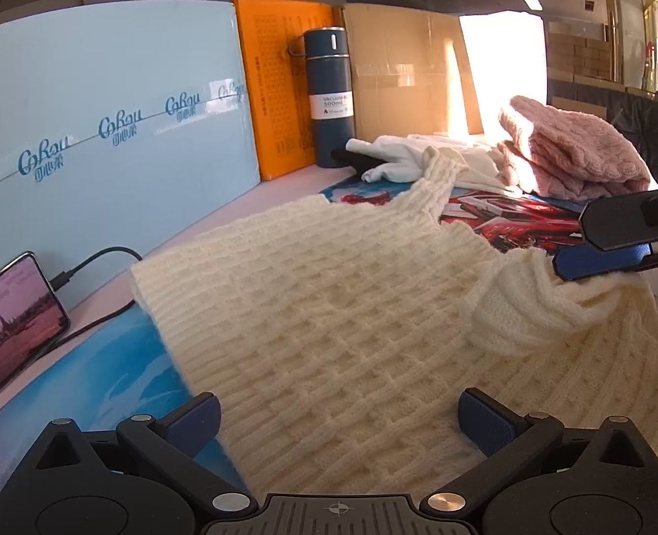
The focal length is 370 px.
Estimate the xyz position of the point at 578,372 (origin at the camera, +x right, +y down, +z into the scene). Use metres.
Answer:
(0.117, 0.046, 0.138)

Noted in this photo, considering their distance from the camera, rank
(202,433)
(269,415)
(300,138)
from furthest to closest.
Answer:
1. (300,138)
2. (269,415)
3. (202,433)

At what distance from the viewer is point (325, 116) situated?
0.52 meters

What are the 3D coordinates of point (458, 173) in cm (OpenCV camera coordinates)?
(14.2, -10.7, 38.1)

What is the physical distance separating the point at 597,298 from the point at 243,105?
0.47m

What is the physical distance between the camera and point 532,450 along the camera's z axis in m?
0.07

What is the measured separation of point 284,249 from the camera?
275mm

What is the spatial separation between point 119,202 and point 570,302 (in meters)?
0.37

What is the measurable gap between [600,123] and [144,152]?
1.797 ft

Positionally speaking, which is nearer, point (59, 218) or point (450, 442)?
point (450, 442)

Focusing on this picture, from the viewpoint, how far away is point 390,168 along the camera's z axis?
44.6 cm

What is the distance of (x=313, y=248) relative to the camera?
0.899 feet

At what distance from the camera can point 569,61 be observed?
332.2 cm

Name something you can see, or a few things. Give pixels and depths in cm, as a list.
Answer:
- pink knit garment (575, 149): 31.3 cm
- cream knit sweater (329, 321): 19.6 cm
- blue flask (328, 95): 50.8 cm

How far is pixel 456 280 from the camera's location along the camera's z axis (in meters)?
0.22

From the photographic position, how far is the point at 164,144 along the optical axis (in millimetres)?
356

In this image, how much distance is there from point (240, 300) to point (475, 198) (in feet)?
0.93

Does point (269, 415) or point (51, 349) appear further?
point (51, 349)
